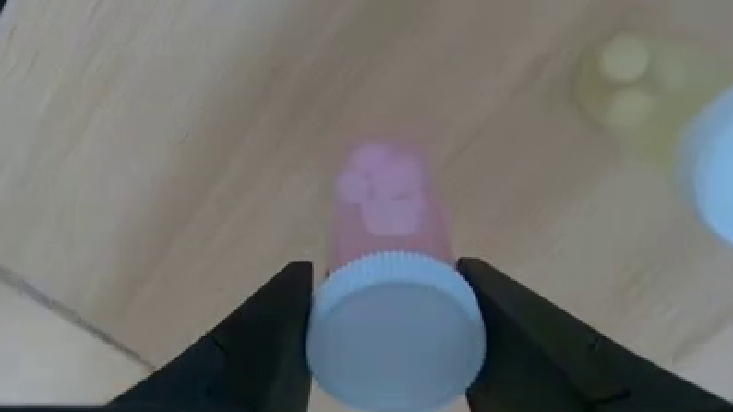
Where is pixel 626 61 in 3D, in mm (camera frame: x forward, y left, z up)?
(136, -58, 32)

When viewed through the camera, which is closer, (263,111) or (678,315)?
(263,111)

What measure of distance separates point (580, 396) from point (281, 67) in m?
0.098

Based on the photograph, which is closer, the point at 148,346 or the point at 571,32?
the point at 571,32

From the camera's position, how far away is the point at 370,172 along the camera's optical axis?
0.140 metres

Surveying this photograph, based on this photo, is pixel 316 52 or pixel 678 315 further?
pixel 678 315

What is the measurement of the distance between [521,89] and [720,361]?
15.4cm

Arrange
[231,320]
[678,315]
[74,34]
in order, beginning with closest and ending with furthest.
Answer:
[231,320], [74,34], [678,315]

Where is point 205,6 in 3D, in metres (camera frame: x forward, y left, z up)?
(0.130, 0.036, 0.044)

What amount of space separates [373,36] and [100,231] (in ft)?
0.285

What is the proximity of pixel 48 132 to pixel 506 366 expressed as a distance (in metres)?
0.121

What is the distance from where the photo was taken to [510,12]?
0.432 ft

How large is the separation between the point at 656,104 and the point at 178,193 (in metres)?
0.116

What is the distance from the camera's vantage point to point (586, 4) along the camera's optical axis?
5.17 inches

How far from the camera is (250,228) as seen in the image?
153 millimetres

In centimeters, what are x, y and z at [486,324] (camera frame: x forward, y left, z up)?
(8.8, -1.7, -1.7)

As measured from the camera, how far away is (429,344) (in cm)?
8.8

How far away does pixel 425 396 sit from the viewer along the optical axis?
90 millimetres

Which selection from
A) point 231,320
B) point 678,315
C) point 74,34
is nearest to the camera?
point 231,320

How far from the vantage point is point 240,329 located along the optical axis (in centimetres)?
7.7

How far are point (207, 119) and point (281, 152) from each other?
19mm

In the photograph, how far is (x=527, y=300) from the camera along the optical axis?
89 mm

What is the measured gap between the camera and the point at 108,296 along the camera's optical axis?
16.2cm
